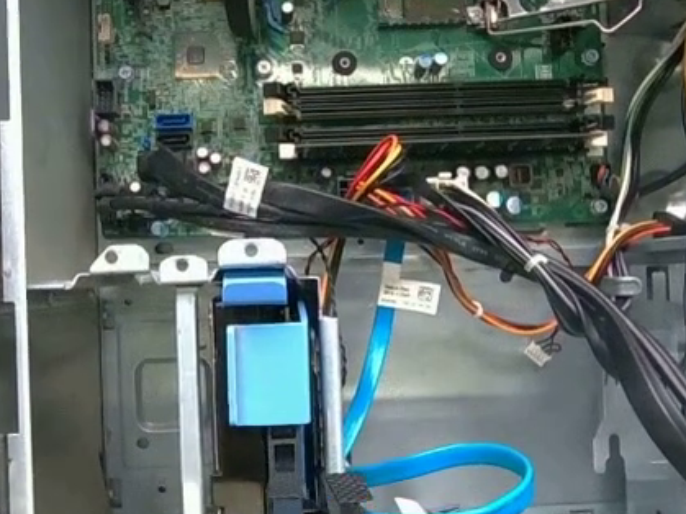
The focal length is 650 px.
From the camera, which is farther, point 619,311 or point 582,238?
point 582,238

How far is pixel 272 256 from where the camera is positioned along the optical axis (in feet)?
0.543

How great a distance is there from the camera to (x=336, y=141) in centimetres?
30.2

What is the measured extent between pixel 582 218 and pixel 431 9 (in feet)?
0.405

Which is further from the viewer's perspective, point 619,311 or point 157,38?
point 157,38

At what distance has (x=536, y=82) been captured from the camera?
31.6 cm

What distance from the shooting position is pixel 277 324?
0.551 ft

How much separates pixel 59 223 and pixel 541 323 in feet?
0.738

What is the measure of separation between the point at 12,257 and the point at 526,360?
25.7cm

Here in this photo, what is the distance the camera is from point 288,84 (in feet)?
0.970

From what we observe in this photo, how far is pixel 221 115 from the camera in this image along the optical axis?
306 millimetres

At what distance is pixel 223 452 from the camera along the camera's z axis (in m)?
0.169

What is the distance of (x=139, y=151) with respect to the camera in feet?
0.983

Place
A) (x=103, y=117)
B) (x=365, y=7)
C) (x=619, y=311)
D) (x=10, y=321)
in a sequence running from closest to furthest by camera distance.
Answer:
(x=10, y=321) → (x=619, y=311) → (x=103, y=117) → (x=365, y=7)

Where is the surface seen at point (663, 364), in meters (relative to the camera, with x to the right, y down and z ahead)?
(0.108, 0.037, 0.233)

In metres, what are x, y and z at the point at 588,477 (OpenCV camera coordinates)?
(0.121, 0.109, 0.336)

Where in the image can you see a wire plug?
(287, 470)

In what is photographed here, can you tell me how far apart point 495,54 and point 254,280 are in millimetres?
210
